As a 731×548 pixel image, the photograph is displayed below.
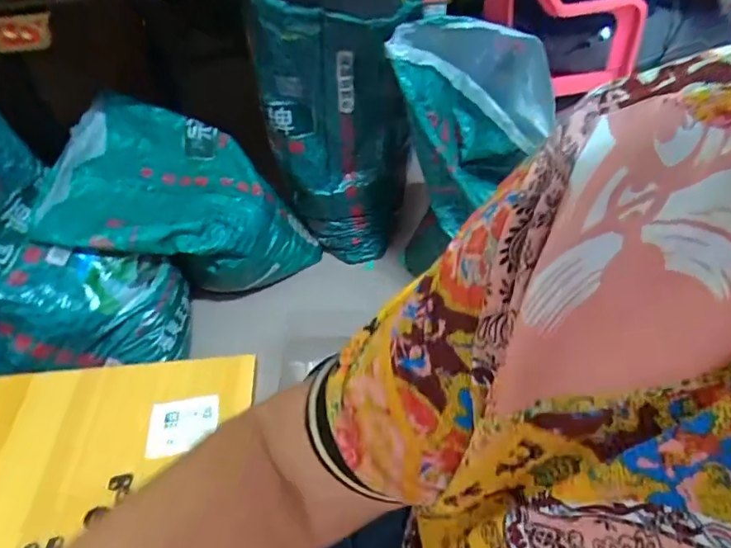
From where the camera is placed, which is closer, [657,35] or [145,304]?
[145,304]

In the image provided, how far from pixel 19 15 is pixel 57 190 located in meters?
0.314

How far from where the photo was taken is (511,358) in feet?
0.567

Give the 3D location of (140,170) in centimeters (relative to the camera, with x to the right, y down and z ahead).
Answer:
(-49.6, -22.8, 105.2)

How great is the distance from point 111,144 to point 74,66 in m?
0.165

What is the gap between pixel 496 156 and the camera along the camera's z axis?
37.12 inches

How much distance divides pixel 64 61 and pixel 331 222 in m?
0.653

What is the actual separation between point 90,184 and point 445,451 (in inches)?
40.03

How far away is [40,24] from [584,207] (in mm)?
999

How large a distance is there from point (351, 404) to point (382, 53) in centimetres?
72.7

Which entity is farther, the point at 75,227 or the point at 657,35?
the point at 657,35

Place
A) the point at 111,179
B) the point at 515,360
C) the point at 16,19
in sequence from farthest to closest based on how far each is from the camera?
the point at 111,179
the point at 16,19
the point at 515,360

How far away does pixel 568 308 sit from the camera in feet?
0.538

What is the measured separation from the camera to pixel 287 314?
3.370 ft

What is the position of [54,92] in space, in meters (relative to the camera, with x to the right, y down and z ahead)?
(-0.661, -0.387, 1.010)

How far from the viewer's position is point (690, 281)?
0.153m

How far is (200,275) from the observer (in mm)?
1067

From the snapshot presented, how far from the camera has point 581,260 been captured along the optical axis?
0.162 m

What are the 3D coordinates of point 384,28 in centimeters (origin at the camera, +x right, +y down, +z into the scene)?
(3.0, -39.4, 77.5)

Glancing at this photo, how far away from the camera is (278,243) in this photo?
1.132 meters

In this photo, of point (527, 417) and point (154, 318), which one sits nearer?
point (527, 417)

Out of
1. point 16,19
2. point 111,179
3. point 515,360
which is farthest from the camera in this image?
point 111,179

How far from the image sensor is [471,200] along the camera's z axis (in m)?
0.915
